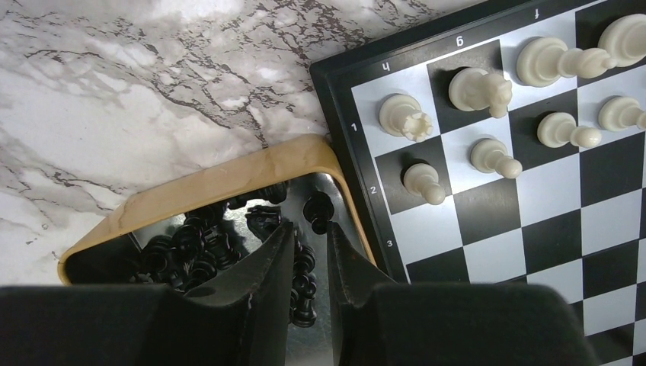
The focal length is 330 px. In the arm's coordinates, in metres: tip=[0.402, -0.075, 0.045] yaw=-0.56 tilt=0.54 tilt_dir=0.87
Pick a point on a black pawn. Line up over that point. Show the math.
Black pawn: pixel (319, 207)
Where the gripper would land: (308, 211)
Offset right in the image ~ 0.005 m
Offset up in the image ~ 0.001 m
Image right, in the arm's axes = (cos(yaw), sin(yaw)) = (cos(-0.56), sin(-0.56)) = (0.847, -0.531)
Image up, in the arm's axes = (-sin(yaw), cos(yaw)) = (0.531, 0.847)
Move = offset right * image right + offset up * image up = 0.005 * (0.847, -0.531) + 0.001 * (0.531, 0.847) = (0.005, -0.002) m
New position = tip + move = (0.402, -0.075) + (0.005, -0.002) = (0.407, -0.077) m
Length of the move = sqrt(0.005**2 + (-0.002)**2) = 0.005 m
Lined up before the move (within 0.02 m)? 0.005 < 0.02, so yes
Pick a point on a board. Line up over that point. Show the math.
Board: pixel (545, 228)
Where the gripper would land: (308, 211)
Offset right in the image ~ 0.124 m
Offset up in the image ~ -0.011 m
Image right, in the arm's axes = (cos(yaw), sin(yaw)) = (cos(-0.56), sin(-0.56)) = (0.847, -0.531)
Image up, in the arm's axes = (-sin(yaw), cos(yaw)) = (0.531, 0.847)
Move = offset right * image right + offset up * image up = 0.124 * (0.847, -0.531) + (-0.011) * (0.531, 0.847) = (0.099, -0.075) m
New position = tip + move = (0.402, -0.075) + (0.099, -0.075) = (0.501, -0.150) m
Length of the move = sqrt(0.099**2 + (-0.075)**2) = 0.124 m
Lined up before the move (within 0.02 m)? 0.124 >= 0.02, so no
